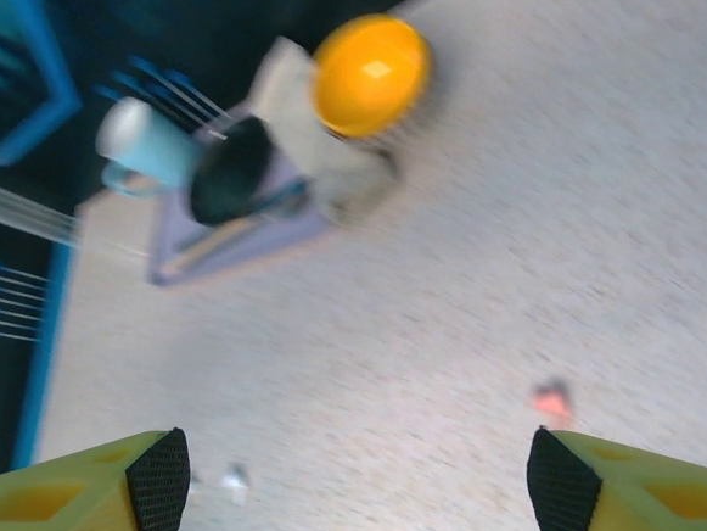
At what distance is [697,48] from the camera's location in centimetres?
34.8

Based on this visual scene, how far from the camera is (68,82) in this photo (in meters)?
0.61

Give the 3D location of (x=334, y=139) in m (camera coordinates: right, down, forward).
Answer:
(-0.020, -0.126, 0.480)

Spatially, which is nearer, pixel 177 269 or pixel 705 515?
pixel 705 515

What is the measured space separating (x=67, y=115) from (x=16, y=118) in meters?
0.07

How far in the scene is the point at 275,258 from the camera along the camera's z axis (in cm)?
52.0

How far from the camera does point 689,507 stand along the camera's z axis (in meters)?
0.07

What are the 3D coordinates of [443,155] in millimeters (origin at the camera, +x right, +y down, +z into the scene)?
(83, -101, 441)

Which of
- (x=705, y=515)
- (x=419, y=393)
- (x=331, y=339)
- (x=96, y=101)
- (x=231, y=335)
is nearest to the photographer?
(x=705, y=515)

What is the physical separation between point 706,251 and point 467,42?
292 millimetres

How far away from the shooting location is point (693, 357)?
0.29 meters

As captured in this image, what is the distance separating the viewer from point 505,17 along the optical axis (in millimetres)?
454

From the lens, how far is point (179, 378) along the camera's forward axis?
1.788 feet

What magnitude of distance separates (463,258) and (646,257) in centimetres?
13.1

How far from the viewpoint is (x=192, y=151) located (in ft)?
2.12

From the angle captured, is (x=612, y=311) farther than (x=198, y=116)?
No

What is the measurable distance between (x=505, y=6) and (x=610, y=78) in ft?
0.46

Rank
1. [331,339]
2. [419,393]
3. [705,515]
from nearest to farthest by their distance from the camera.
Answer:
[705,515]
[419,393]
[331,339]

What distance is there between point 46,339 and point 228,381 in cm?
47.7

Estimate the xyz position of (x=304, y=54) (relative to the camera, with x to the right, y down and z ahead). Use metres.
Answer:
(-0.056, -0.242, 0.551)

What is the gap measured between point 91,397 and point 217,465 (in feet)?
0.89

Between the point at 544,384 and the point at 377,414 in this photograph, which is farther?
the point at 377,414

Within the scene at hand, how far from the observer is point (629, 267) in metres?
0.32
